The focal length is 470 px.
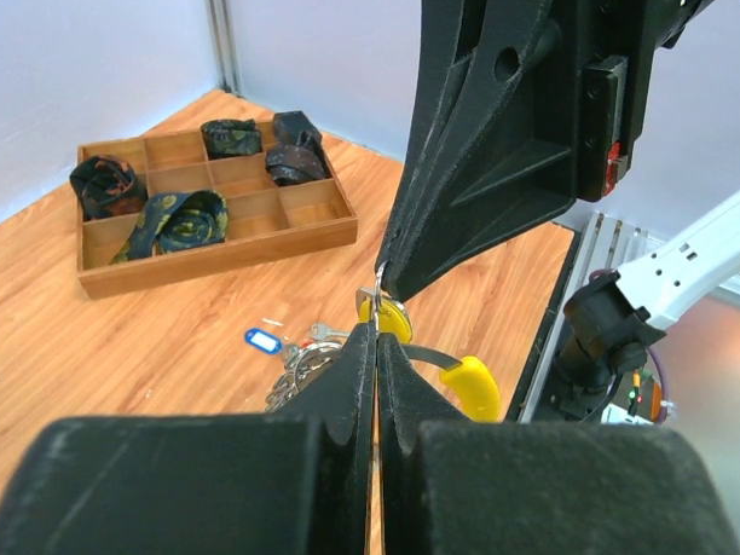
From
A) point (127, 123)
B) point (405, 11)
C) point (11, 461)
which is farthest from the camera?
point (127, 123)

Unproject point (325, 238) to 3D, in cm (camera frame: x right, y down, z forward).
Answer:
(-6.0, -5.3, 65.1)

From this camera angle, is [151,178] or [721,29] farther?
[151,178]

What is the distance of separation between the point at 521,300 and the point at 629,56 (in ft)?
1.690

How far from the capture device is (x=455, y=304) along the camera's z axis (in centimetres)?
62.4

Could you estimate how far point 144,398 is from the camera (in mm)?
509

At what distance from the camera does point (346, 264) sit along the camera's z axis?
65.2 cm

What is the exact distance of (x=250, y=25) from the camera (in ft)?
2.763

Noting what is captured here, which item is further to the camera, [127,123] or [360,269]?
[127,123]

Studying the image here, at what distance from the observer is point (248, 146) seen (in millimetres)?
705

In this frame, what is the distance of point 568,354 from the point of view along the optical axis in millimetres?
536

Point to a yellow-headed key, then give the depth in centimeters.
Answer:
[392, 316], 16.5 centimeters

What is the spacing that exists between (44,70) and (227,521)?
79.9 centimetres

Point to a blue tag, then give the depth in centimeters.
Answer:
(262, 340), 56.3 centimeters

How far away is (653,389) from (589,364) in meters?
0.116

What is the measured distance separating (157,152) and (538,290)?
603 mm

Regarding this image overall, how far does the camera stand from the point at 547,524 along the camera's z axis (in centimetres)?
3.0

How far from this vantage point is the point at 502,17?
0.133 m

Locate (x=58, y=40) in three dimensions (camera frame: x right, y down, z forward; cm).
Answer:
(-41.9, -31.9, 63.8)
